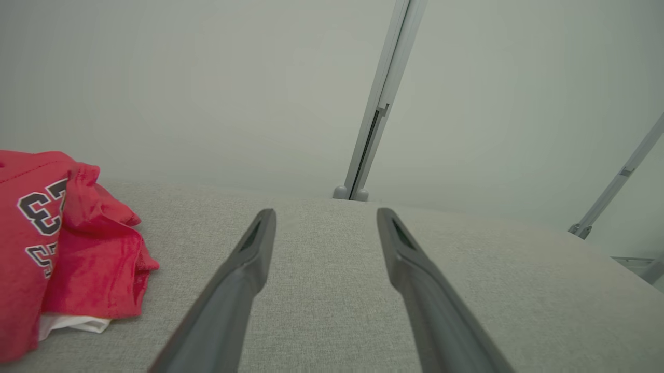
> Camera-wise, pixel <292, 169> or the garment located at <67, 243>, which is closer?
It's the garment located at <67, 243>.
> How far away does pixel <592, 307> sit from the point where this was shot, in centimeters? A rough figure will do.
Approximately 34 cm.
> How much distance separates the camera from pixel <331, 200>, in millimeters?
About 450 mm.
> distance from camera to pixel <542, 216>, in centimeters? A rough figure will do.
It's roughly 100 cm from the lens.
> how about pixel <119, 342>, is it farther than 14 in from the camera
No.
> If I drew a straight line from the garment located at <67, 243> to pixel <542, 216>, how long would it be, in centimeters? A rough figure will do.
My estimate is 133 cm.
